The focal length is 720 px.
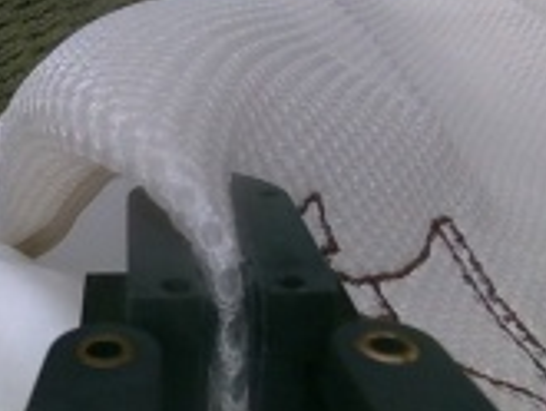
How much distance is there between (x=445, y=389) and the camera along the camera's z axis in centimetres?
6.8

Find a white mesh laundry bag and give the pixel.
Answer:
(464, 127)

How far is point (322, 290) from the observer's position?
0.08 m

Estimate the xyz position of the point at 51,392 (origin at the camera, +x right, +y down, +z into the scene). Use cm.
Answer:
(-2.0, 1.7, 6.3)

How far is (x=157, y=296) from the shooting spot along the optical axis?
0.08 metres

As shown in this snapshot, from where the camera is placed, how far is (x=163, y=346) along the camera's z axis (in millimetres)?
78

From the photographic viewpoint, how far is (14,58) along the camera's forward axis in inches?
13.67

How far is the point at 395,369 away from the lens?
2.79 inches

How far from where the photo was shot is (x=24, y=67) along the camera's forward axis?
35.6 cm

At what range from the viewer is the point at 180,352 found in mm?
78

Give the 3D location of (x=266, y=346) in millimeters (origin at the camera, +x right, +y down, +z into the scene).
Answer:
(-1, 15, 80)
